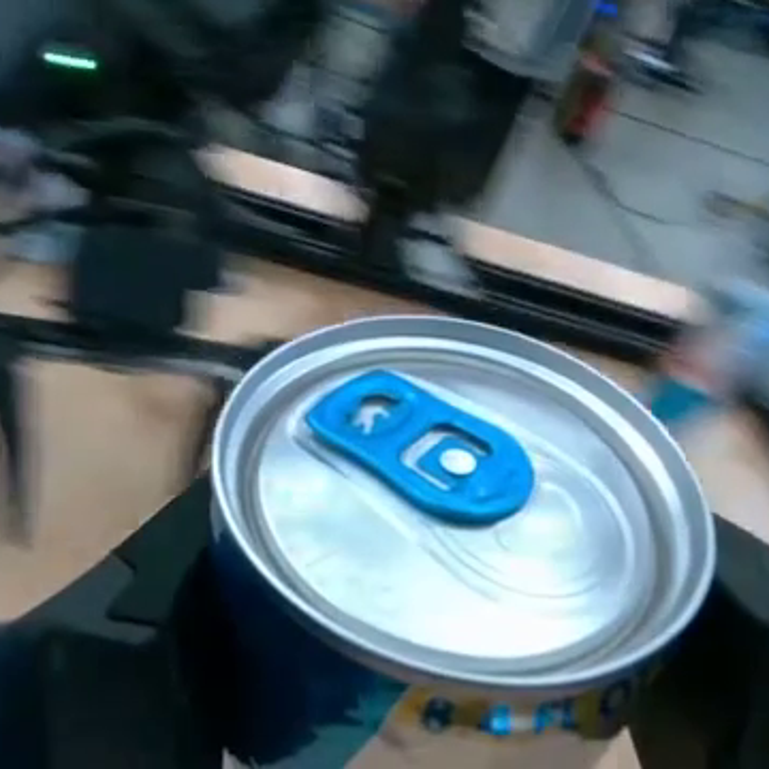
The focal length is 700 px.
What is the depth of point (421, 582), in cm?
7.0
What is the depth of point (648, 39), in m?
4.594
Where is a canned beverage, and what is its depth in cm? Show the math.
Location: (750, 330)
Opposite edges: (695, 325), (745, 383)
Apparent size = √((745 - 695)² + (383 - 325)²) = 77 px
Physical size ≈ 5.2 cm
Depth = focal length × physical size / apparent size = 700 × 5.2 / 77 = 47.3 cm
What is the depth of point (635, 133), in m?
4.230
